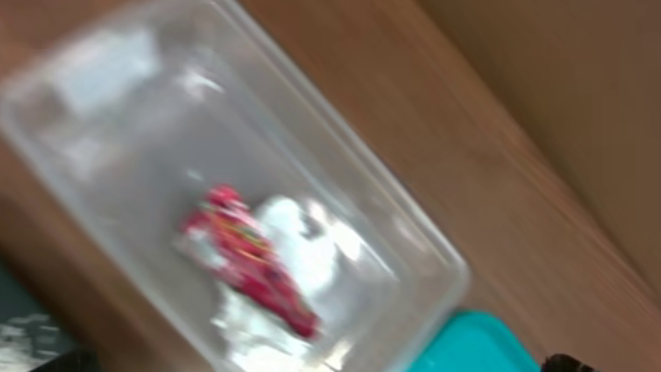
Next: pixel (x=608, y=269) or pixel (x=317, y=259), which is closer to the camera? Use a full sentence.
Of pixel (x=608, y=269) and pixel (x=317, y=259), the lower depth value goes to pixel (x=317, y=259).

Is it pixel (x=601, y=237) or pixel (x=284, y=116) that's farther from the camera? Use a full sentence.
Between pixel (x=601, y=237) and pixel (x=284, y=116), the greater distance from the camera belongs to pixel (x=601, y=237).

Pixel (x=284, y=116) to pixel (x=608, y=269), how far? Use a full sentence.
The actual distance between pixel (x=284, y=116) and pixel (x=608, y=269) is close to 0.414 m.

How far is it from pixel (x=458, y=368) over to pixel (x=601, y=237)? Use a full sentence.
The distance separating pixel (x=458, y=368) and pixel (x=601, y=237) is roughly 0.248 m.

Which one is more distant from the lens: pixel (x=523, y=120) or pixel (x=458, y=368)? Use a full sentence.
Of pixel (x=523, y=120) and pixel (x=458, y=368), the one sitting further away is pixel (x=523, y=120).

